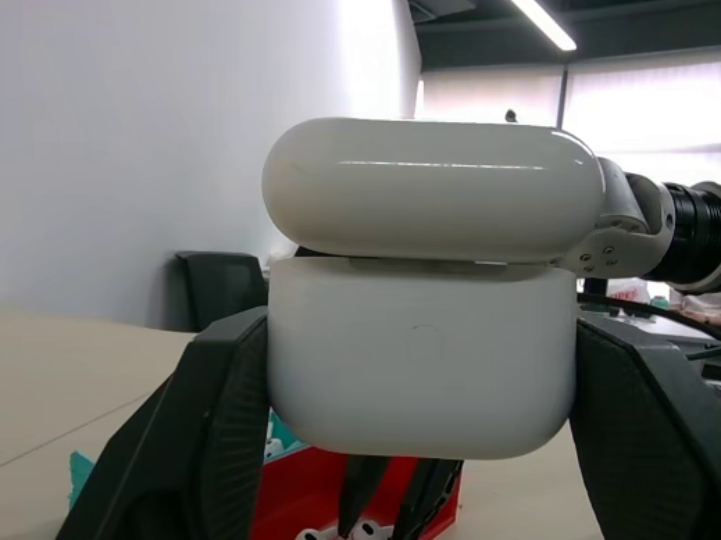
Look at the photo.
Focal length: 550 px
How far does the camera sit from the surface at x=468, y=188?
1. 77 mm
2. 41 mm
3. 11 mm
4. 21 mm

1. 77 mm

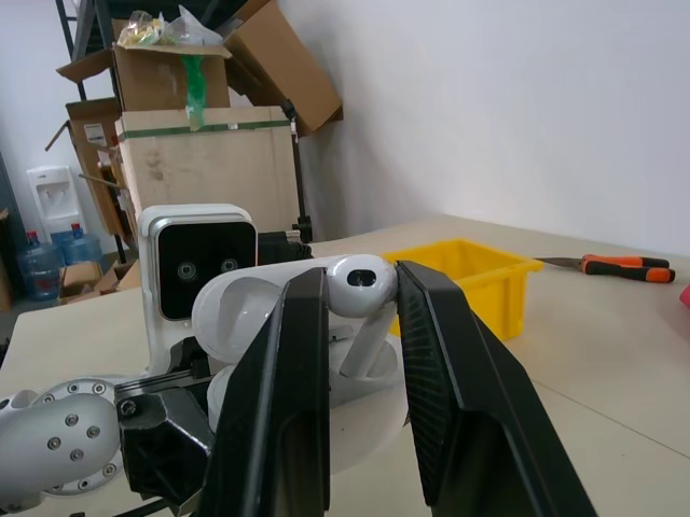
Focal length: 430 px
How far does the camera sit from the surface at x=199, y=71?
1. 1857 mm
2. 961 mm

2. 961 mm

